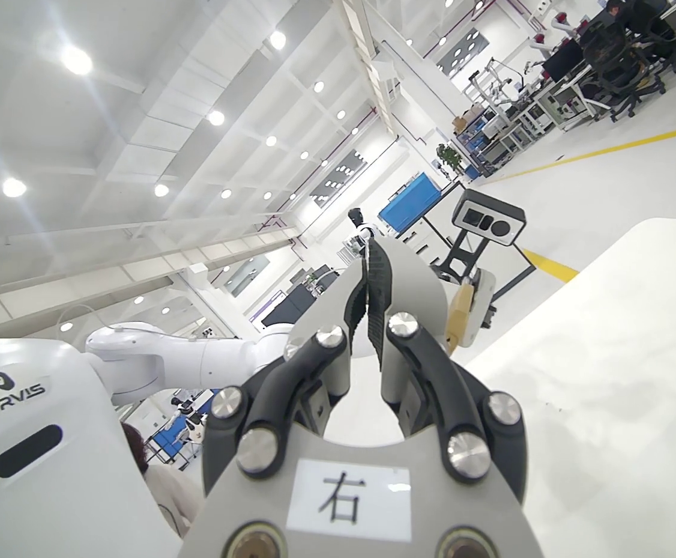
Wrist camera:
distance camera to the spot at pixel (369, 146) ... 631.9 cm.
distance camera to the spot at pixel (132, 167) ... 340.0 cm.
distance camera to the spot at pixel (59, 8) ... 184.1 cm.
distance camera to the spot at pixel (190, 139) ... 377.6 cm.
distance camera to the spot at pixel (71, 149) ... 286.6 cm.
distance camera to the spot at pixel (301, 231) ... 683.5 cm.
